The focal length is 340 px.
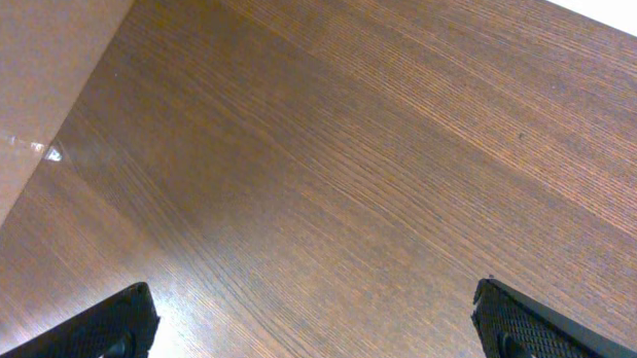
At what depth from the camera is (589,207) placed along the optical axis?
0.939 ft

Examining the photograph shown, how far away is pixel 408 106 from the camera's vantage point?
0.335 m

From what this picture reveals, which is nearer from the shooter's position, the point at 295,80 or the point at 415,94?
the point at 415,94

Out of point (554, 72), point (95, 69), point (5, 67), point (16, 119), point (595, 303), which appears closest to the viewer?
point (595, 303)

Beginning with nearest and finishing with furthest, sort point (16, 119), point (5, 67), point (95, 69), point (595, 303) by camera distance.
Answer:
point (595, 303) → point (5, 67) → point (16, 119) → point (95, 69)

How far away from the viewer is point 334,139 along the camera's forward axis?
350 mm

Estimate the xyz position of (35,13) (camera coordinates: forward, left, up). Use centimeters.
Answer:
(36.4, 30.9, 18.1)

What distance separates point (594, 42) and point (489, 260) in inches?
8.66

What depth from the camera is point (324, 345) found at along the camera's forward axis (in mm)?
328

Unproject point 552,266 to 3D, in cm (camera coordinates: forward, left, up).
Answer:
(28.7, -20.4, -7.7)

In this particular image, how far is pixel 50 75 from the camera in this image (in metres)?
0.407

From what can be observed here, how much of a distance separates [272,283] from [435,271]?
164 mm

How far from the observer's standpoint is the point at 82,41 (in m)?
0.417

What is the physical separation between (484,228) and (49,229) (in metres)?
0.520

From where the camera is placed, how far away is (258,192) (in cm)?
36.4

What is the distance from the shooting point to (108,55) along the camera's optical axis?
1.449 feet

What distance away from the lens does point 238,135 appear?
1.243 feet

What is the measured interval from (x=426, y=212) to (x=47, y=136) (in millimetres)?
489

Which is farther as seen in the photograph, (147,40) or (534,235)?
(147,40)

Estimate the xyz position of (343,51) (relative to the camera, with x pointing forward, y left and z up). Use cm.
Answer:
(35.9, -2.7, 13.7)

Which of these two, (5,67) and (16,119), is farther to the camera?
(16,119)

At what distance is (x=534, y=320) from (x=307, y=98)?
1.055 ft

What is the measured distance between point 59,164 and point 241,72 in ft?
0.923
